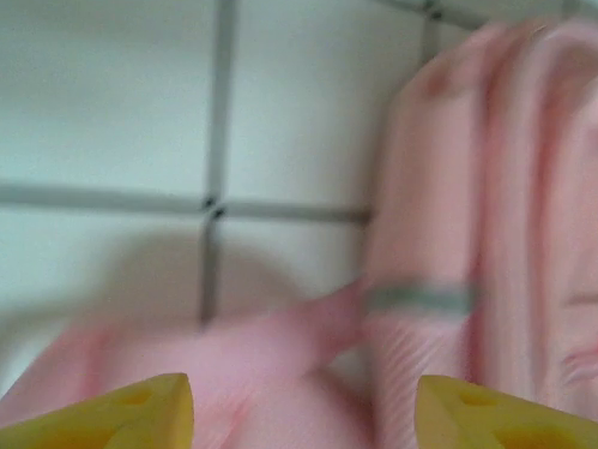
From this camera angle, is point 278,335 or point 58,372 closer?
point 58,372

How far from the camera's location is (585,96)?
0.189 metres

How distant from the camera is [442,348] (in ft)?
0.573

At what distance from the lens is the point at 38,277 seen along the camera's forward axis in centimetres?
15.5

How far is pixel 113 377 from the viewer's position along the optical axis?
0.519 ft

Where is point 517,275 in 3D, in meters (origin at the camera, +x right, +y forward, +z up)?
(0.083, 0.180, -0.019)

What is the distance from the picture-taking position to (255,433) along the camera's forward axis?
0.624 ft

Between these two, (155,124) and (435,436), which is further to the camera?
(155,124)

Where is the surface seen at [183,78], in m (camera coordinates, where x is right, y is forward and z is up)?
(-0.042, 0.173, 0.053)

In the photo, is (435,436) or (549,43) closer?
(435,436)

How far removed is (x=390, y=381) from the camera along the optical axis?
177mm

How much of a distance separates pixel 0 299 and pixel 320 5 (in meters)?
0.162

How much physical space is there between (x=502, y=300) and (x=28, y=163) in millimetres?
174

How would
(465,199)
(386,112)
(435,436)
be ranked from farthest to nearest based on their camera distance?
(386,112) → (465,199) → (435,436)

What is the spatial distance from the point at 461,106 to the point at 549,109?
4.2 cm

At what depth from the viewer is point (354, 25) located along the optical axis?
0.665 ft

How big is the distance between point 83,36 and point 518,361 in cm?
19.6

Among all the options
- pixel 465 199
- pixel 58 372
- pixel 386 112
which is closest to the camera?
pixel 58 372

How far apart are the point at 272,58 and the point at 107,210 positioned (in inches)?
3.39

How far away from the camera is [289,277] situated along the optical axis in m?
0.196

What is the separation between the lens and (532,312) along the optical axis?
7.32 inches

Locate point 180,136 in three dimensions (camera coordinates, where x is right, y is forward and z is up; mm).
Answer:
(-43, 173, 32)

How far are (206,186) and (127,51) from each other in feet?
0.178
